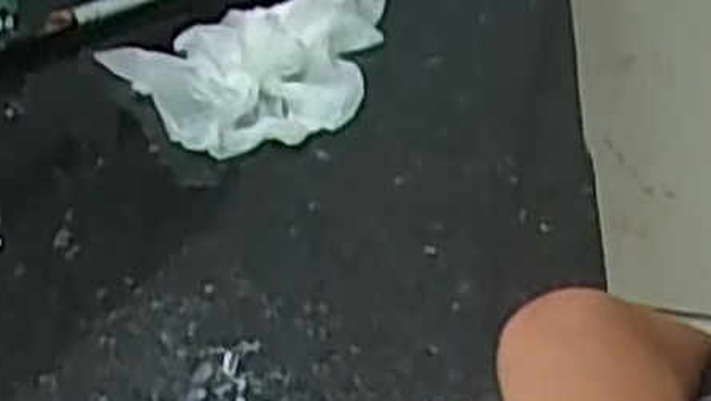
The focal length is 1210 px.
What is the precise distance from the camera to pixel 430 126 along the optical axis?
12.26 inches

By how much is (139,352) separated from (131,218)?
44mm

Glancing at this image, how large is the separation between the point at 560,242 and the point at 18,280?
12.1cm

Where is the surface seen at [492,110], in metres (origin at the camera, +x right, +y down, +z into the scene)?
(0.036, -0.024, 0.323)

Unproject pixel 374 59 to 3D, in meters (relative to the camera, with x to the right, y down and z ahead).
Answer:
(0.005, -0.039, 0.336)

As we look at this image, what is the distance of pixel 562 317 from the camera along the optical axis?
12.1 centimetres

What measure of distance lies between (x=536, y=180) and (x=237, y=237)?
0.08 metres

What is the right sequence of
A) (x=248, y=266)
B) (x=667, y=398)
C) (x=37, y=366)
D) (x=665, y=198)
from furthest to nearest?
(x=665, y=198) → (x=248, y=266) → (x=37, y=366) → (x=667, y=398)

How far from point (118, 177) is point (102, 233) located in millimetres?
23

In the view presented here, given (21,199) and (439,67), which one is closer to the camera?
(21,199)

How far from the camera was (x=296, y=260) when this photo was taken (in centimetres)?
27.0

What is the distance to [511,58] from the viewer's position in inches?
13.80

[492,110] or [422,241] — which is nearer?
[422,241]

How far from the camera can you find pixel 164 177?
29.2 centimetres

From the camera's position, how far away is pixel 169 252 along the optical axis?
267 mm

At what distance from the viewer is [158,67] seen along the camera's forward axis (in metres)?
0.31

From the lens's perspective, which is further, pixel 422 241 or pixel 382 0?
pixel 382 0

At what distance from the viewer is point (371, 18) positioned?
341 mm

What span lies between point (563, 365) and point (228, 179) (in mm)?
180

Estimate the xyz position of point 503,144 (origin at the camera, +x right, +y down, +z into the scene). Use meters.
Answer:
(0.037, -0.014, 0.309)

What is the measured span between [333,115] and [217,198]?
0.04 meters

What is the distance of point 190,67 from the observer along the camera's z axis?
315 millimetres

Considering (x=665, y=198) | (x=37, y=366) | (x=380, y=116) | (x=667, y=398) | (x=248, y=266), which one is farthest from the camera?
(x=665, y=198)
